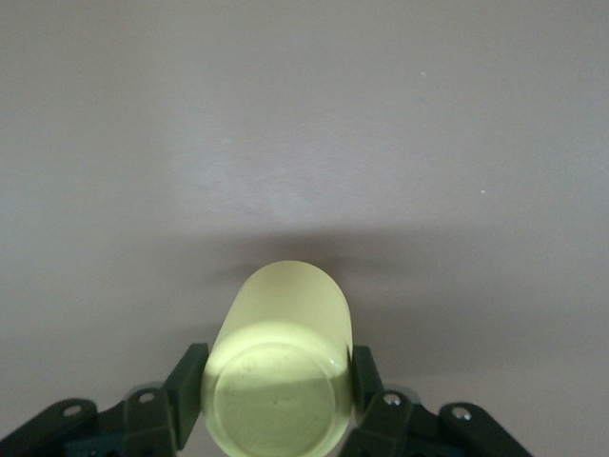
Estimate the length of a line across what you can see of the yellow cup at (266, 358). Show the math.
Actual size ≈ 5.1 cm
Edges: (208, 358), (349, 358)
Apparent size = 349 − 208 = 141 px
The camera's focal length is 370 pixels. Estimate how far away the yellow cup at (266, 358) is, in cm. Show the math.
Distance = focal length × actual size / apparent size = 370 × 5.1 / 141 = 13.4 cm
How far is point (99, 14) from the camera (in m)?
0.23
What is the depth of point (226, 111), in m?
0.23
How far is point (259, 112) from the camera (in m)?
0.23
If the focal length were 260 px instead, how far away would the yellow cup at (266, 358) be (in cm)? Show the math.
Distance = focal length × actual size / apparent size = 260 × 5.1 / 141 = 9.4 cm
